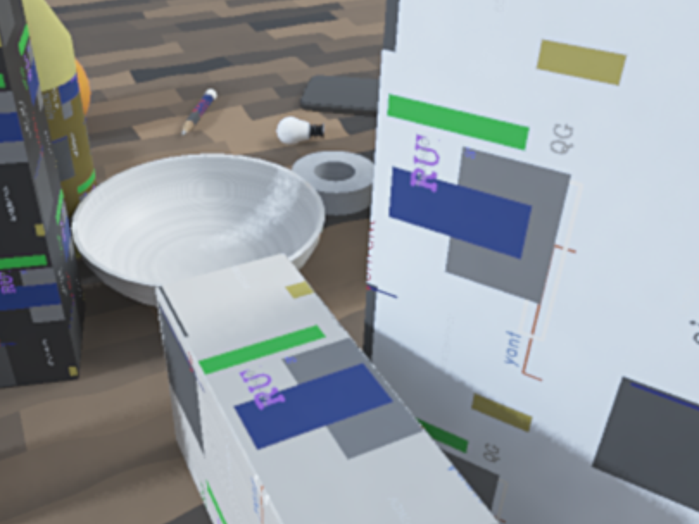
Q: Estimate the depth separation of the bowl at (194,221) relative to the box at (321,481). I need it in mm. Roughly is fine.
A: 290mm
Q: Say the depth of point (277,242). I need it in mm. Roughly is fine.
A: 513mm
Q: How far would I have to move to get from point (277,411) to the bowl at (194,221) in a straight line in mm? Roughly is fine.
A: 291mm
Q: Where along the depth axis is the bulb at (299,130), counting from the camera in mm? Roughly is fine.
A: 639mm
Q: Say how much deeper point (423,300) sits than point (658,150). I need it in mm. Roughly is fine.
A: 72mm
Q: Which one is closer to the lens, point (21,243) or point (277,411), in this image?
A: Point (277,411)
